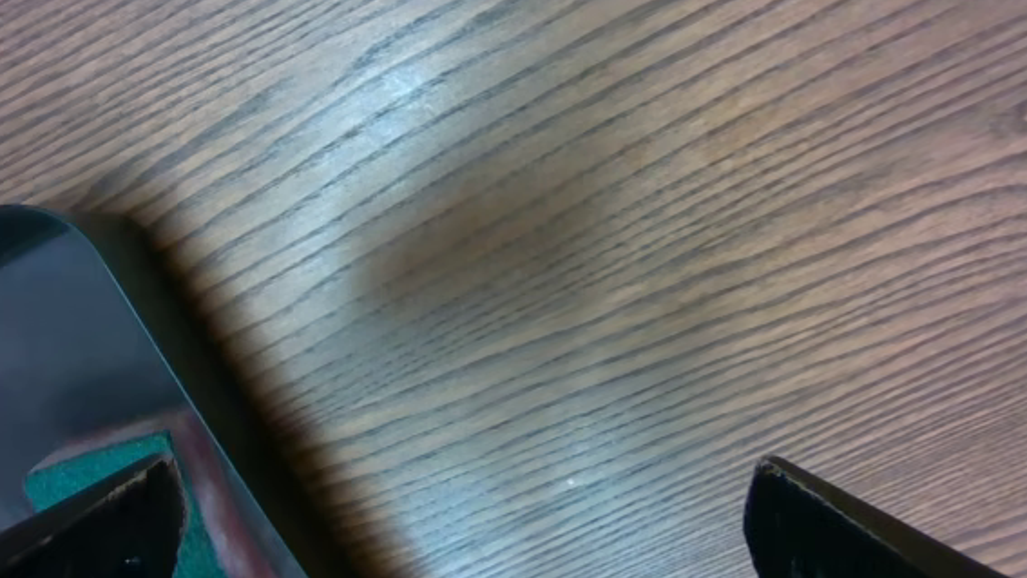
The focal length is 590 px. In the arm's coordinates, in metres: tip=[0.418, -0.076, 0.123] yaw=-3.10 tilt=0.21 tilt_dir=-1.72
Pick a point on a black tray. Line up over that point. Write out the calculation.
Black tray: at (46, 343)
Where the gripper would land: (449, 291)
Error right in the picture ≈ -0.151 m
Error up in the picture ≈ -0.019 m
Picture right, in the arm's axes = (cos(yaw), sin(yaw)) = (cos(-3.10), sin(-3.10)) = (-0.999, -0.042)
Picture up, in the arm's axes = (-sin(yaw), cos(yaw)) = (0.042, -0.999)
Move = error right × picture right + error up × picture up = -0.151 × (-0.999, -0.042) + (-0.019) × (0.042, -0.999) = (0.150, 0.025) m
Goal = tip + move = (0.418, -0.076) + (0.150, 0.025) = (0.568, -0.051) m
Distance to move = √(0.150² + 0.025²) = 0.152 m
Lined up before the move (within 0.02 m)? 0.152 ≥ 0.02, so no
